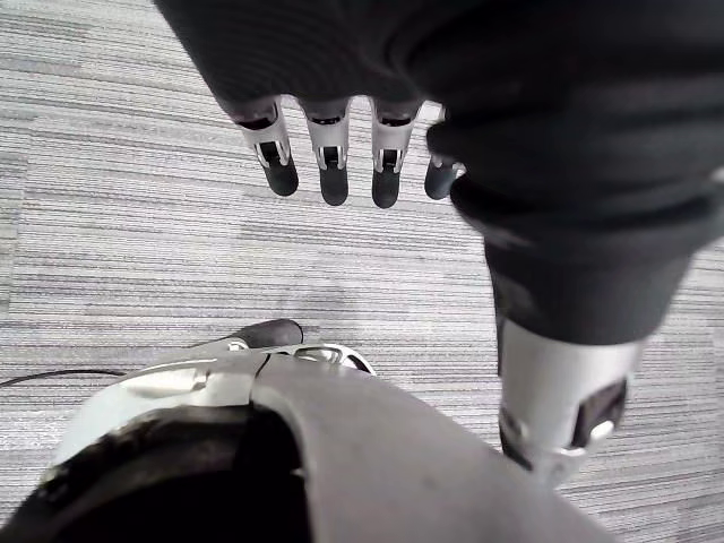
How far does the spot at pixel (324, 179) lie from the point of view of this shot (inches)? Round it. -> 7 inches
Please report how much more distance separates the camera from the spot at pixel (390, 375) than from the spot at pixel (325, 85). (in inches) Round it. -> 20 inches
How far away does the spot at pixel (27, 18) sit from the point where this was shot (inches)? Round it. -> 21 inches
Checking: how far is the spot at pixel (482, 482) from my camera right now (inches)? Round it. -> 3 inches
